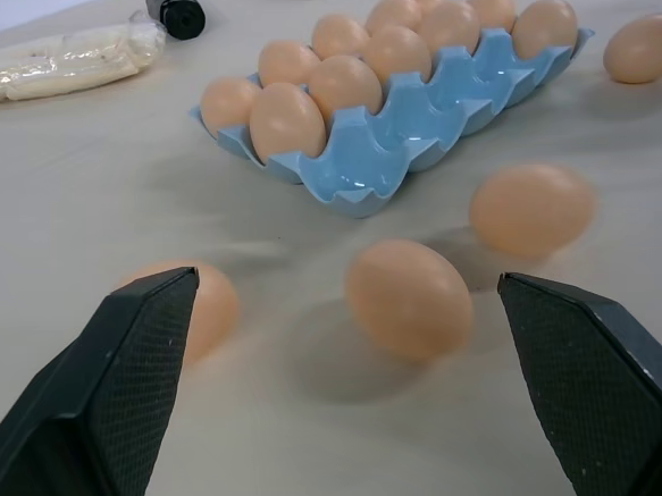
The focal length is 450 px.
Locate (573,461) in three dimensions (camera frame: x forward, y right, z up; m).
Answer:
(0.074, 0.040, -0.036)

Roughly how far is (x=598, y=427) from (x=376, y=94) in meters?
0.21

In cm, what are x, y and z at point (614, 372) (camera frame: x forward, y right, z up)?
(6.6, 4.2, -1.9)

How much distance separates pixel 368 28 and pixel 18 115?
1.038 feet

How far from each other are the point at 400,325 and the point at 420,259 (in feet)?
0.08

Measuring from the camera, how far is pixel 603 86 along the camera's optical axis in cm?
30.5

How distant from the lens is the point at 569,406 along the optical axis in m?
0.08

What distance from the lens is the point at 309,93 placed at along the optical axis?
252 millimetres

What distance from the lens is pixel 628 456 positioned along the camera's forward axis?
0.06 metres

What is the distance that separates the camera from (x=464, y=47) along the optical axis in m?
0.28

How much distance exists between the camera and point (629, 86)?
300mm

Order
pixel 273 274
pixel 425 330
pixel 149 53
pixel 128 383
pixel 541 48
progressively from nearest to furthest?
pixel 128 383, pixel 425 330, pixel 273 274, pixel 541 48, pixel 149 53

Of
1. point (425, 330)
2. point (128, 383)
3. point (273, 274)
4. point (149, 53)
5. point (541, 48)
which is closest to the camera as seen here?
point (128, 383)

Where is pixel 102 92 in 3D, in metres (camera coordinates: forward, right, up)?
(0.405, -0.210, 0.143)

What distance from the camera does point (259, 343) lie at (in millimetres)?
176

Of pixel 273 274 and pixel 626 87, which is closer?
pixel 273 274

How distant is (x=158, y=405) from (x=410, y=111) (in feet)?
0.72

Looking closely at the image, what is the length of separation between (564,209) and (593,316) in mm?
118

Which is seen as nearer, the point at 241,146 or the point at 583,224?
the point at 583,224

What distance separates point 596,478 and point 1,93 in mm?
482

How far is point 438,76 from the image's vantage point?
10.74 inches

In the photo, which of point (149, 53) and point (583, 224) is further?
point (149, 53)

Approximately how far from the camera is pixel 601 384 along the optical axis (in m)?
0.07
